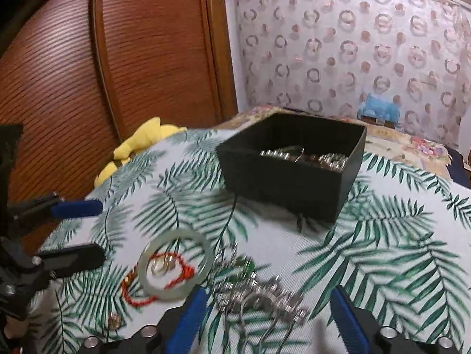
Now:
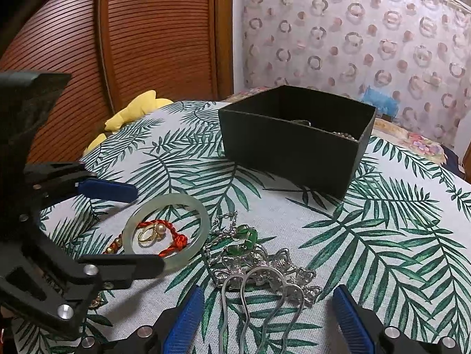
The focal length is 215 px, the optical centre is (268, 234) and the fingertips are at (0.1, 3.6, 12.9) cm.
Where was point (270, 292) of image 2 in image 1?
[265, 314]
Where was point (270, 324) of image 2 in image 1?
[265, 341]
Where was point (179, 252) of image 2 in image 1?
[187, 281]
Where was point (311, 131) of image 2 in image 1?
[298, 166]
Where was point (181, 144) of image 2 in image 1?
[185, 177]
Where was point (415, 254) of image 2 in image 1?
[406, 270]
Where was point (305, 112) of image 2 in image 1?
[299, 138]
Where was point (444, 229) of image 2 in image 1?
[438, 241]
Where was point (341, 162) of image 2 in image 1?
[329, 190]
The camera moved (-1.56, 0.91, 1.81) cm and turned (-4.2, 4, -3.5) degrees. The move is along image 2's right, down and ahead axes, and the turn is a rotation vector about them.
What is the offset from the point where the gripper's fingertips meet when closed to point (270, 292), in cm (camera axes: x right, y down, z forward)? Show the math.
In image 1: (265, 314)
Lens distortion: small
Corrected for the turn = (265, 314) rotated by (4.2, -4, 3.5) degrees = (246, 296)
Disparity in x = 246 - 270 = -24 px
Pixels from centre = 246 - 268 = -22 px
Depth = (focal length * move right - pixels from centre * move ahead) / disparity = (215 * (-1.56) - (-22) * 1.81) / (-24) = (-335.4 - (-39.82)) / (-24) = -295.58 / (-24) = 12.3 cm
Right of the camera = (x - centre x) * depth / focal length = (270 - 268) * 12.3 / 215 = 0.1 cm
Down from the camera = (y - centre y) * depth / focal length = (292 - 234) * 12.3 / 215 = 3.3 cm
Offset = (right, down, depth) - fingertips = (0.1, 3.3, 12.3) - (0.1, 3.6, 12.9) = (0.0, -0.3, -0.6) cm
Is that point where the fingertips would close? yes
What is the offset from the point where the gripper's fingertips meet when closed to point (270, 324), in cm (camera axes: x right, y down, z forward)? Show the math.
In image 1: (265, 341)
Lens distortion: large, but it has little effect on this depth
Corrected for the turn = (265, 341) rotated by (4.2, -4, 3.5) degrees = (244, 322)
Disparity in x = 244 - 270 = -26 px
Pixels from centre = 244 - 268 = -24 px
Depth = (focal length * move right - pixels from centre * move ahead) / disparity = (215 * (-1.56) - (-24) * 1.81) / (-26) = (-335.4 - (-43.44)) / (-26) = -291.96 / (-26) = 11.2 cm
Right of the camera ≈ 0.1 cm
Down from the camera ≈ 5.0 cm
Offset = (right, down, depth) - fingertips = (0.1, 5.0, 11.2) - (0.1, 3.6, 12.9) = (0.0, 1.4, -1.7) cm
Is that point where the fingertips would close? yes
